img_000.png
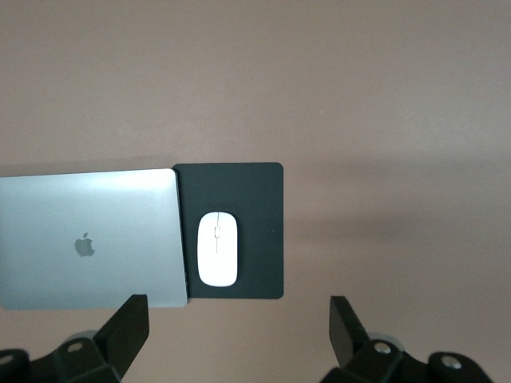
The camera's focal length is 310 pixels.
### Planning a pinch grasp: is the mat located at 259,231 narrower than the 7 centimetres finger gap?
no

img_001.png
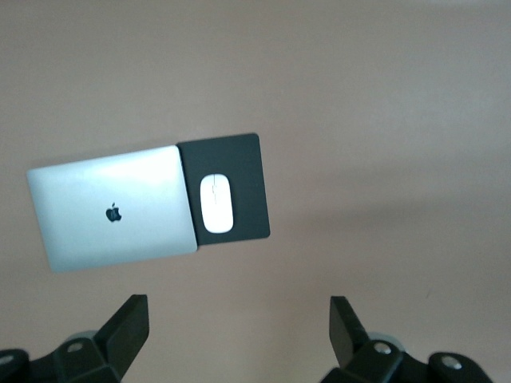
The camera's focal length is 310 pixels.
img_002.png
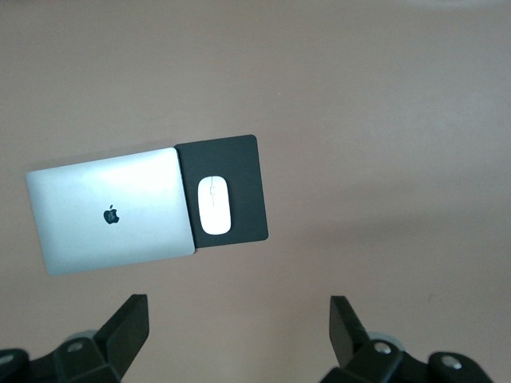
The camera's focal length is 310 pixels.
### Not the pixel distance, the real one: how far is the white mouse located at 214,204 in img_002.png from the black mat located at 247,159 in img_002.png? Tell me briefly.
I'd say 10.7 centimetres.

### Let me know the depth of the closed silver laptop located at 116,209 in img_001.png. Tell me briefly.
Around 60.0 centimetres.

